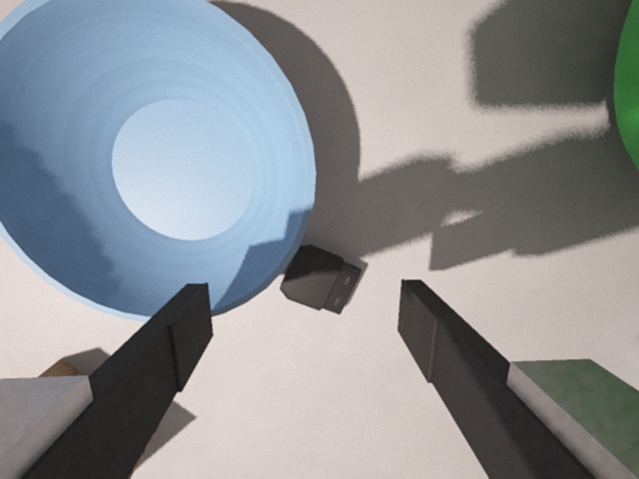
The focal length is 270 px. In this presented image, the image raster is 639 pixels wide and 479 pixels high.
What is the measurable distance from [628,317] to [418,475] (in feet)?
0.579

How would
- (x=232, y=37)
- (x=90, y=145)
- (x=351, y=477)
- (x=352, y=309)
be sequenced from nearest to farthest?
(x=232, y=37) → (x=90, y=145) → (x=352, y=309) → (x=351, y=477)

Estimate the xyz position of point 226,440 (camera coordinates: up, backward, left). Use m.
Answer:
(-0.131, -0.179, 0.061)

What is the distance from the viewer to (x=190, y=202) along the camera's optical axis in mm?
135

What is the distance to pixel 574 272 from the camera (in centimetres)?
16.5

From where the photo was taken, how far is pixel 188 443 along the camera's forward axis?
178 mm

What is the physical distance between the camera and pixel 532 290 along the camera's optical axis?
16.7cm

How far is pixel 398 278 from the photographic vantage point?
0.520 ft

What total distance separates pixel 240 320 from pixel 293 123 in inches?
4.39

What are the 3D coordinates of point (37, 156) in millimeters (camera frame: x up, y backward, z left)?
(34, -111, 113)

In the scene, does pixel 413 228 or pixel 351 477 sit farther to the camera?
pixel 351 477

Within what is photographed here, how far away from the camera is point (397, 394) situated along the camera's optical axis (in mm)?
180

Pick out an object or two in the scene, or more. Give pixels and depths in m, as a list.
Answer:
- bowl (148, 153): 0.129 m
- plug (319, 279): 0.143 m

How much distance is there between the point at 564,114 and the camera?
0.141m

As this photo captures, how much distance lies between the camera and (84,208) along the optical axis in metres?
0.124

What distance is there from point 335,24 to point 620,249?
0.671 feet

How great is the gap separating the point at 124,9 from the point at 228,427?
0.216 metres

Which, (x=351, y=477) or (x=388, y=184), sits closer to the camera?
(x=388, y=184)
